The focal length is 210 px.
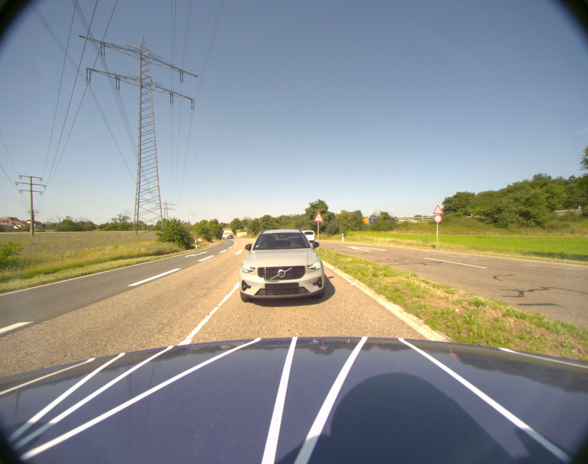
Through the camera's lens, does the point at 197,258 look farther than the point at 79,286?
Yes

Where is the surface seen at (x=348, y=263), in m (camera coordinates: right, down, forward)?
(2.43, 1.34, 9.44)

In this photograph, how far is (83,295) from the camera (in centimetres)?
618

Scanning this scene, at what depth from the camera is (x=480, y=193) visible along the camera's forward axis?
3093 inches

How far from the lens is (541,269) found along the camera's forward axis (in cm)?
760

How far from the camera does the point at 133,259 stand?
14852mm

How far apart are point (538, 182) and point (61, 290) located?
336ft

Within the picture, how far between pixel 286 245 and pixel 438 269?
6061 mm

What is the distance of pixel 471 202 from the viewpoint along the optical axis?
73.3 metres

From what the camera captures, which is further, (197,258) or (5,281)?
(197,258)

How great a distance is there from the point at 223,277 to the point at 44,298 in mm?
4937

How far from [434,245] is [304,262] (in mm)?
19387

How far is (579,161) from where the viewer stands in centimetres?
811

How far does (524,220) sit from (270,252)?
183 feet

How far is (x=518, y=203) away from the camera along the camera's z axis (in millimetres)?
41185

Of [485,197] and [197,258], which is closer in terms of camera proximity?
[197,258]

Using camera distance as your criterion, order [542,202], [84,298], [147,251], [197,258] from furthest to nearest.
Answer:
[542,202]
[147,251]
[197,258]
[84,298]

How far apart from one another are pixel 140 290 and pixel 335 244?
20731 millimetres

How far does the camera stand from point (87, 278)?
8.82 meters

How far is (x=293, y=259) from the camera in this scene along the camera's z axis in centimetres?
464

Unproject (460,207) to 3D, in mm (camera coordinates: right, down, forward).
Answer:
(63744, -10235, 79443)

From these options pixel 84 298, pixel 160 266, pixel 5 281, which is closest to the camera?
pixel 84 298

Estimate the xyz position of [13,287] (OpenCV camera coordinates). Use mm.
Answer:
(-10225, 1945, 7500)
